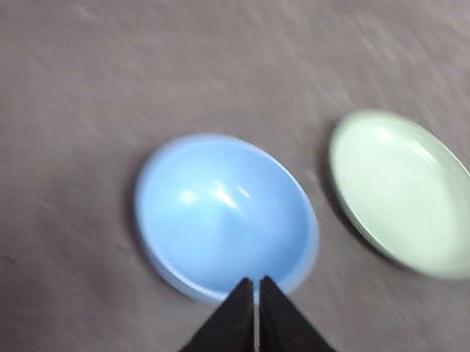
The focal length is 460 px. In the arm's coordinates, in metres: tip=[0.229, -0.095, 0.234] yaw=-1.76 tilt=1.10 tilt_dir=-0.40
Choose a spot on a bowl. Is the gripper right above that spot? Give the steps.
Bowl: pixel (226, 216)
Spot straight below the gripper: below the picture
Error right in the picture ≈ 0.048 m
Error up in the picture ≈ 0.168 m
Picture right, in the arm's axes = (cos(yaw), sin(yaw)) = (cos(-1.76), sin(-1.76)) = (-0.188, -0.982)
Picture up, in the arm's axes = (-sin(yaw), cos(yaw)) = (0.982, -0.188)
Move = error right * picture right + error up * picture up = 0.048 * (-0.188, -0.982) + 0.168 * (0.982, -0.188) = (0.156, -0.079) m
Goal = tip + move = (0.229, -0.095) + (0.156, -0.079) = (0.385, -0.174) m
Distance to move = sqrt(0.156^2 + (-0.079)^2) = 0.175 m
Lined up (within 0.02 m)? 0.175 >= 0.02, so no
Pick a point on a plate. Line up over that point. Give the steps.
Plate: pixel (411, 192)
Spot straight below the gripper: below the picture
Error right in the picture ≈ 0.265 m
Error up in the picture ≈ 0.265 m
Picture right, in the arm's axes = (cos(yaw), sin(yaw)) = (cos(-1.76), sin(-1.76)) = (-0.188, -0.982)
Picture up, in the arm's axes = (-sin(yaw), cos(yaw)) = (0.982, -0.188)
Move = error right * picture right + error up * picture up = 0.265 * (-0.188, -0.982) + 0.265 * (0.982, -0.188) = (0.210, -0.310) m
Goal = tip + move = (0.229, -0.095) + (0.210, -0.310) = (0.439, -0.405) m
Distance to move = sqrt(0.210^2 + (-0.310)^2) = 0.374 m
Lined up before the move (within 0.02 m)? 0.374 >= 0.02, so no
